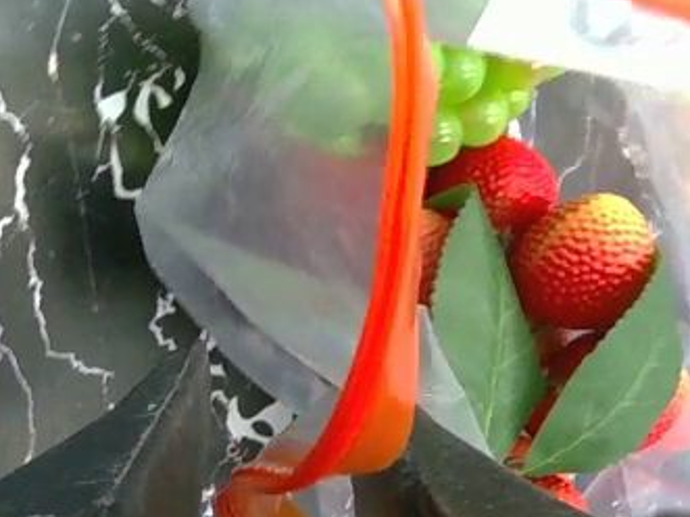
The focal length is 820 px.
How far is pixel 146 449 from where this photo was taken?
9.6 centimetres

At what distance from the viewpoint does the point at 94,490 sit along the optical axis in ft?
0.268

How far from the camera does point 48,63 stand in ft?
0.683

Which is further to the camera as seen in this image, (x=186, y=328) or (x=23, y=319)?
(x=186, y=328)

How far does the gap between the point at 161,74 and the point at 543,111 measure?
0.657 ft

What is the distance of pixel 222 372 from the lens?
0.250 meters

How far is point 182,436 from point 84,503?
0.074ft

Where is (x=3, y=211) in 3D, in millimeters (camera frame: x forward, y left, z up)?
(200, 86, 12)

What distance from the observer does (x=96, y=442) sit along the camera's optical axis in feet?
0.315

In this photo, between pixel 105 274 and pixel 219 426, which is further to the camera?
pixel 219 426

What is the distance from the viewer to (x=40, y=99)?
0.679 feet

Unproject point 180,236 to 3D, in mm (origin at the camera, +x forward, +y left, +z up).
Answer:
(216, 44, 6)

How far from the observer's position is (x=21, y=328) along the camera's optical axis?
0.669 ft

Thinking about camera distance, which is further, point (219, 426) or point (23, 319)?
point (219, 426)

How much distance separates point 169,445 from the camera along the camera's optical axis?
0.315ft

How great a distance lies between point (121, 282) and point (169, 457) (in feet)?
0.458

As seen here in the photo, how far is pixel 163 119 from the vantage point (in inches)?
9.20

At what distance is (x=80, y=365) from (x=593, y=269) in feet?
0.473

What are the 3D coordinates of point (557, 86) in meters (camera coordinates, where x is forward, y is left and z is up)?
(0.383, -0.097, 0.079)

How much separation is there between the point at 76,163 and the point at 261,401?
96 mm

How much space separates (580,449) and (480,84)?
0.347 feet
